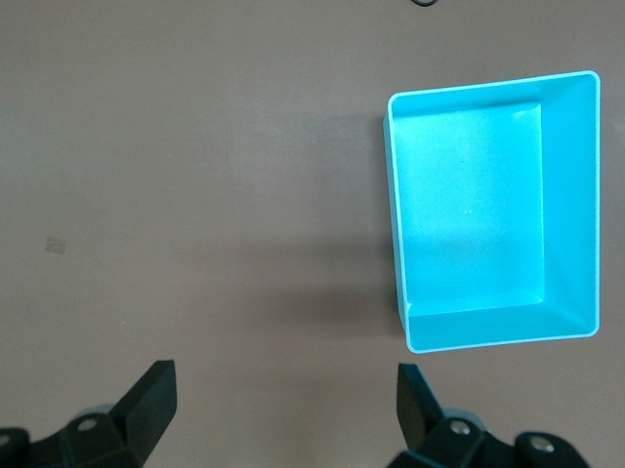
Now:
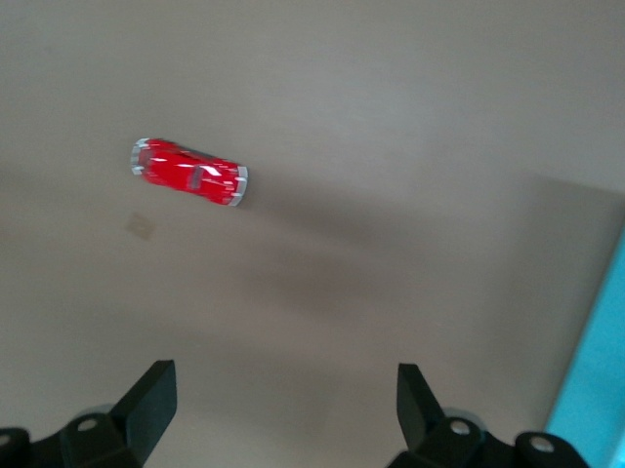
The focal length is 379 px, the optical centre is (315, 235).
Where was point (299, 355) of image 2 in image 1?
[196, 305]
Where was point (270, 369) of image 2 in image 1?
[180, 322]
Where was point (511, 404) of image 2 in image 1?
[363, 293]
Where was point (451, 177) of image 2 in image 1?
[250, 141]
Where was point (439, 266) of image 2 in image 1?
[268, 206]
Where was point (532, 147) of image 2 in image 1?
[296, 103]
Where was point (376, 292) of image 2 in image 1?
[231, 239]
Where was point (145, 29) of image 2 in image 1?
[18, 110]
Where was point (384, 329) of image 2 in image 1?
[248, 265]
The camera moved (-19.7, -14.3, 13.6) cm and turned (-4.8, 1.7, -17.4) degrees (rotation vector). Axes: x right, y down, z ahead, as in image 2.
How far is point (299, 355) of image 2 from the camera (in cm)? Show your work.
In image 1: (196, 305)
Lens distortion: small
Without the rotation = (196, 305) rotated by (4.8, -1.7, 17.4) degrees = (174, 233)
Parallax in x = 174 - 299 = -125 px
Pixels from centre = 174 - 315 = -141 px
Depth = (focal length × move right - pixels from centre × move ahead) / parallax = (379 × (-19.7) - (-141) × 13.6) / (-125) = (-7466.3 - (-1917.6)) / (-125) = -5548.7 / (-125) = 44.4 cm
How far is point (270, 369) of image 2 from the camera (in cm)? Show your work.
In image 1: (180, 322)
Lens distortion: small
Without the rotation = (180, 322) rotated by (4.8, -1.7, 17.4) degrees = (154, 245)
Parallax in y = 245 - 369 = -124 px
Pixels from centre = 245 - 235 = 10 px
Depth = (focal length × move down - pixels from centre × move ahead) / parallax = (379 × (-14.3) - 10 × 13.6) / (-124) = (-5419.7 - 136) / (-124) = -5555.7 / (-124) = 44.8 cm
